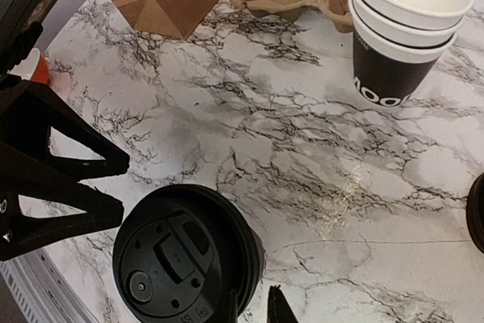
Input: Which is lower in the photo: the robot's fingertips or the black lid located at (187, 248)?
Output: The robot's fingertips.
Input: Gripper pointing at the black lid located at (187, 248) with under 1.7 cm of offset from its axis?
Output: No.
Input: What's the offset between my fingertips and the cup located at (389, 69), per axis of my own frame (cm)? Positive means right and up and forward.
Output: (+10.5, +7.1, +13.1)
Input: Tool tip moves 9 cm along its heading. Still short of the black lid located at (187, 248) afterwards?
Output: No.
